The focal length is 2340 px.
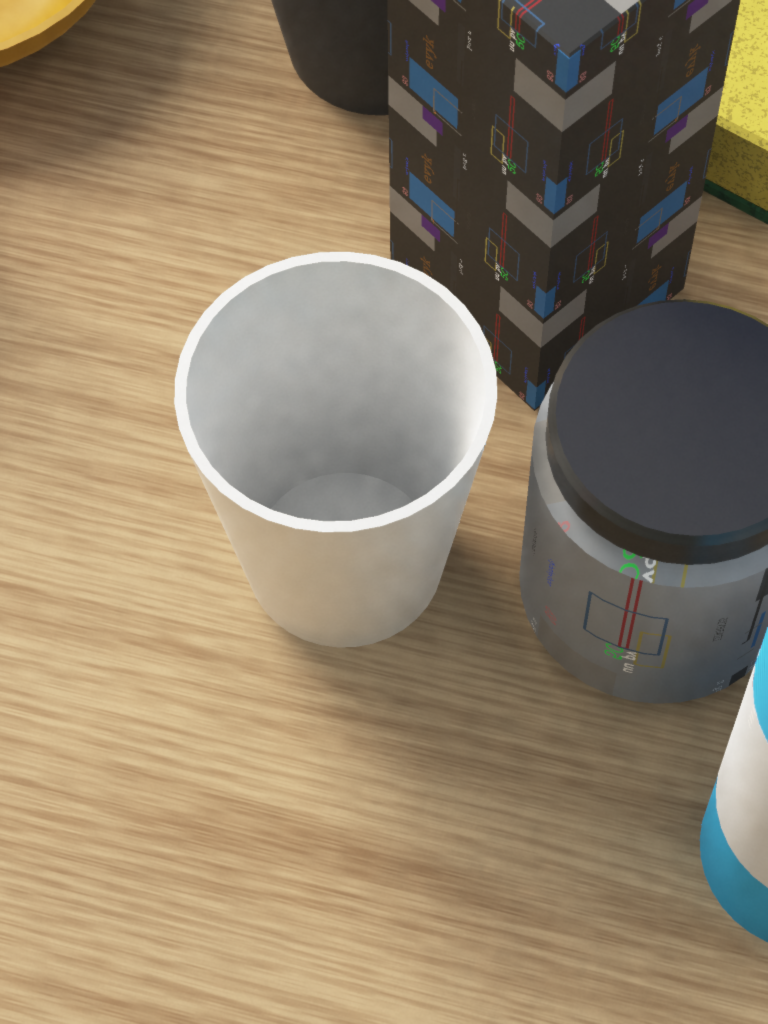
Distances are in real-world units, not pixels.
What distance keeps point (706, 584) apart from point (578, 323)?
0.408 feet

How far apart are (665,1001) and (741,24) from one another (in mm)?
311

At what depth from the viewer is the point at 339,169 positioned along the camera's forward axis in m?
0.774

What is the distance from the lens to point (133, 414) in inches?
28.85

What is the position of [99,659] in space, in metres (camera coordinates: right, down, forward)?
(-0.084, 0.044, 0.695)

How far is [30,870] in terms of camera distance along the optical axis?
26.21 inches

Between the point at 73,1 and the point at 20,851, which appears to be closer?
the point at 20,851

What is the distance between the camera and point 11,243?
0.762 metres

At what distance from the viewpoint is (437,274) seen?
2.369 feet

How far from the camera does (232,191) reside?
770 mm

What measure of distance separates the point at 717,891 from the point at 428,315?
0.591ft

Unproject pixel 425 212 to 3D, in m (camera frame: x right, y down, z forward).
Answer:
(0.012, -0.089, 0.699)

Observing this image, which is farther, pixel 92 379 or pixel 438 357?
pixel 92 379

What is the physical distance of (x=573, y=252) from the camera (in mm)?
663

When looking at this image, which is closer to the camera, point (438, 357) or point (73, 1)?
point (438, 357)

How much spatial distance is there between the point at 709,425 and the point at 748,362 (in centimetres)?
2.2

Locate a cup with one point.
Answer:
(338, 436)

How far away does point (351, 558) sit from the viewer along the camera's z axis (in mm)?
619
